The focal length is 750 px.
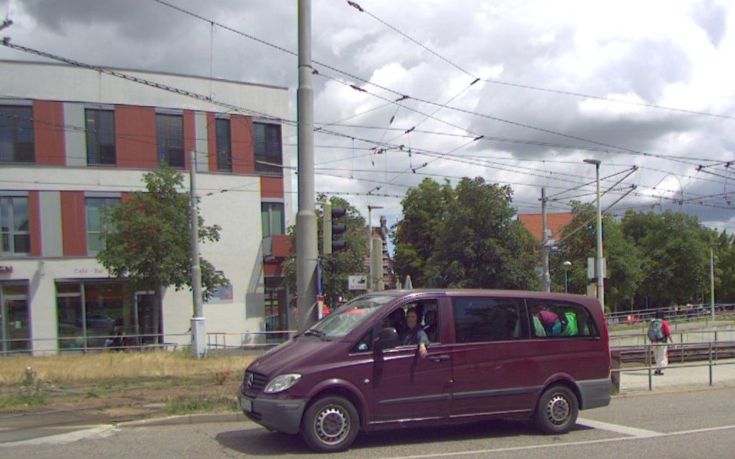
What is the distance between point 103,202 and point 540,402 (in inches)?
1209

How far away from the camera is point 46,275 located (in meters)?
35.1

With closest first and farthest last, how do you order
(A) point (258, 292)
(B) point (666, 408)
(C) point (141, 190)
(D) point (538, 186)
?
(B) point (666, 408) < (C) point (141, 190) < (D) point (538, 186) < (A) point (258, 292)

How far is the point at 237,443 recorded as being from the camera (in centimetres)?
879

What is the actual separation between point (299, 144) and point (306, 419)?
213 inches

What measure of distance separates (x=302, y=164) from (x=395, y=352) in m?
4.76

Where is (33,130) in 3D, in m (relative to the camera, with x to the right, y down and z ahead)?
(-15.17, -4.23, 35.56)

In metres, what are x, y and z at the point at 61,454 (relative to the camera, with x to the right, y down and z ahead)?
(-3.40, 2.42, 8.31)

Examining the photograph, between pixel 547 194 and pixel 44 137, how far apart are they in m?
23.3

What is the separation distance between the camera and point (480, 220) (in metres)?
40.6

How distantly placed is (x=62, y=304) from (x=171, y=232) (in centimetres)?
780

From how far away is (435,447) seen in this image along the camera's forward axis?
28.0 ft

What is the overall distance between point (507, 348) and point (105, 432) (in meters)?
5.39

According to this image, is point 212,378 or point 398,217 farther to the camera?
point 398,217

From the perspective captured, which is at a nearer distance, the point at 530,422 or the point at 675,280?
the point at 530,422

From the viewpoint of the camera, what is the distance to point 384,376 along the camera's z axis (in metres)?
8.63

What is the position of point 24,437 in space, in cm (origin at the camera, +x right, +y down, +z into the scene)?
(-428, 251, 938)

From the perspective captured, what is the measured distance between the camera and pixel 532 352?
9562 millimetres

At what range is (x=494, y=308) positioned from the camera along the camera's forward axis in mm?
11148

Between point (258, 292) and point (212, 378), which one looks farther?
point (258, 292)

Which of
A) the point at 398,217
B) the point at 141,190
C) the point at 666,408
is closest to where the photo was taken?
the point at 666,408

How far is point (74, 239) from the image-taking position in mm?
35609

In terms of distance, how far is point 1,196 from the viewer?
3507 cm
